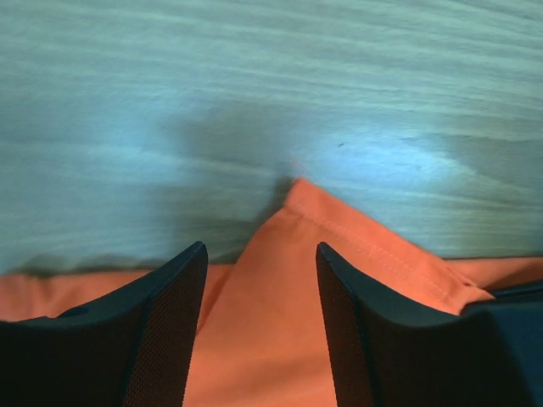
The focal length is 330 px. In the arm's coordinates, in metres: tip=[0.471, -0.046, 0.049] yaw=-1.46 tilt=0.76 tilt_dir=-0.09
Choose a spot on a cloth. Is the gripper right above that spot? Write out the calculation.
Cloth: pixel (260, 352)
Spot straight below the gripper: (252, 236)
Gap right in the image ≈ 0.003 m
Gap up in the image ≈ -0.064 m
Image right, in the arm's axes = (cos(yaw), sin(yaw)) = (cos(-1.46), sin(-1.46)) = (0.111, -0.994)
Image up, in the arm's axes = (-sin(yaw), cos(yaw)) = (0.994, 0.111)
Move = gap right × image right + gap up × image up = 0.003 × (0.111, -0.994) + (-0.064) × (0.994, 0.111) = (-0.063, -0.010) m
New position = tip + move = (0.471, -0.046) + (-0.063, -0.010) = (0.408, -0.056) m
Length of the move = √((-0.063)² + (-0.010)²) = 0.064 m
Lined up (within 0.02 m)? 0.064 ≥ 0.02, so no
